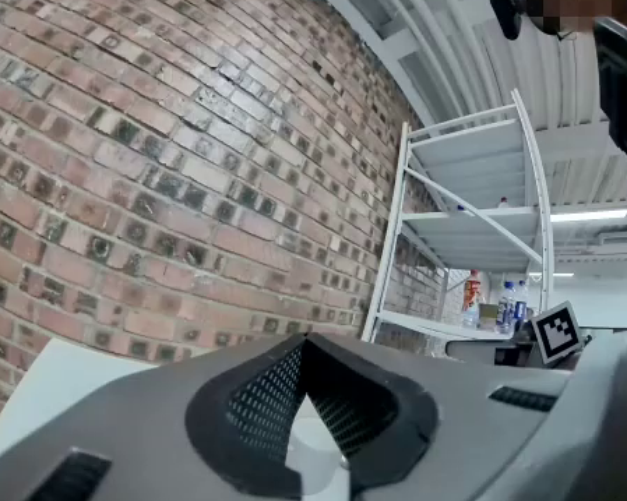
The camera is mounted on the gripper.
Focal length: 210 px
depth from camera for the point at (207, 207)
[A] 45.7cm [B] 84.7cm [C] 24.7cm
A
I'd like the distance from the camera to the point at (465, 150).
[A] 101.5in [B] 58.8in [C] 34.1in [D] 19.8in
C
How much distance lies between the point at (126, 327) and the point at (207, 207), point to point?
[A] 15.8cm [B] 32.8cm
B
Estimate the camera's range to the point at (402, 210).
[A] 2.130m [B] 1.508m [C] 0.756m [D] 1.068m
D
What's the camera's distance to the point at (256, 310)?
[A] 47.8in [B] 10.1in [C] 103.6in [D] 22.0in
D
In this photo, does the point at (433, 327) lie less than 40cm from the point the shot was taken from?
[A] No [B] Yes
A
